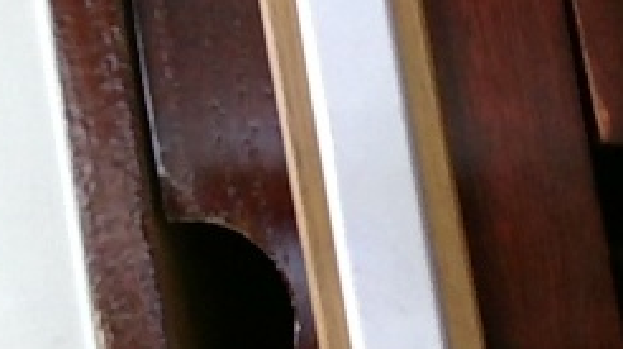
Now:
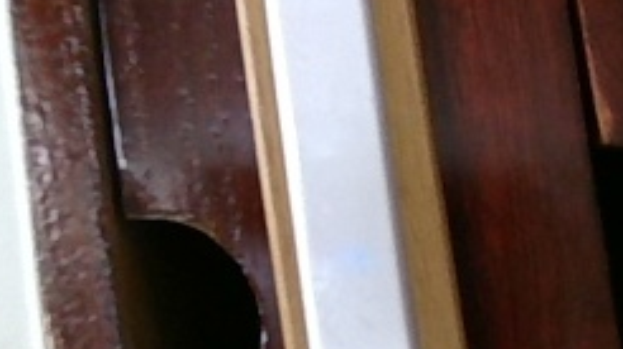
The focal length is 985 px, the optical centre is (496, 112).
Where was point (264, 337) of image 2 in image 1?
[297, 326]
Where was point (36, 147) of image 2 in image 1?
[82, 158]
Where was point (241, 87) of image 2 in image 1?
[270, 97]
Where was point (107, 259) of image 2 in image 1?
[151, 259]
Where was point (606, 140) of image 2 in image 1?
[604, 138]
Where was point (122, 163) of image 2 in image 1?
[161, 170]
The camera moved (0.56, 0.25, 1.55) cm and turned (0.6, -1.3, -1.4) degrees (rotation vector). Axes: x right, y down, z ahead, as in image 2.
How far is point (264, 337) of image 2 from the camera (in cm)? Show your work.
In image 1: (297, 326)
Lens distortion: small
Without the rotation = (297, 326) rotated by (-0.6, 1.3, 1.4) degrees = (314, 331)
Shift in x = 314 − 264 = 50 px
Pixels from centre = 314 − 496 = -182 px
Depth = (focal length × move right − pixels from centre × move ahead) ÷ shift = (985 × 0.56 − (-182) × 1.55) ÷ 50 = (551.6 − (-282.1)) ÷ 50 = 833.7 ÷ 50 = 16.7 cm
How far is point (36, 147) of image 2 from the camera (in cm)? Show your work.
In image 1: (82, 158)
Lens distortion: small
Without the rotation = (82, 158) rotated by (-0.6, 1.3, 1.4) degrees = (107, 158)
Shift in x = 107 − 36 = 71 px
Pixels from centre = 107 − 496 = -389 px
Depth = (focal length × move right − pixels from centre × move ahead) ÷ shift = (985 × 0.56 − (-389) × 1.55) ÷ 71 = (551.6 − (-602.95)) ÷ 71 = 1154.55 ÷ 71 = 16.3 cm
